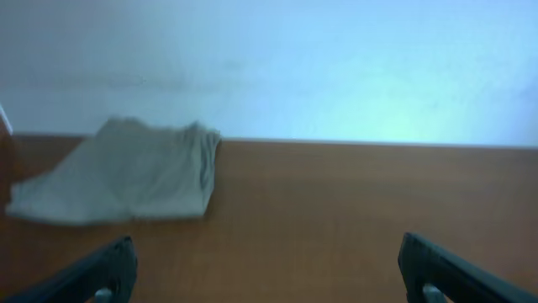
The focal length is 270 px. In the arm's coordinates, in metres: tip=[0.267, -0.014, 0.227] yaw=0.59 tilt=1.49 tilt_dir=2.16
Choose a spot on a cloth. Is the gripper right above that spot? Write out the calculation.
Cloth: at (135, 173)
Where the gripper would land: below the image
Error right in the image ~ -0.221 m
Error up in the image ~ 0.314 m
Image right, in the arm's axes = (cos(yaw), sin(yaw)) = (cos(0.59), sin(0.59)) = (0.831, 0.556)
Image up, in the arm's axes = (-sin(yaw), cos(yaw)) = (-0.556, 0.831)
Move = error right * image right + error up * image up = -0.221 * (0.831, 0.556) + 0.314 * (-0.556, 0.831) = (-0.358, 0.138) m
New position = tip + move = (0.267, -0.014) + (-0.358, 0.138) = (-0.091, 0.124) m
Length of the move = sqrt((-0.358)**2 + 0.138**2) = 0.384 m
Lined up (within 0.02 m)? 0.384 >= 0.02, so no
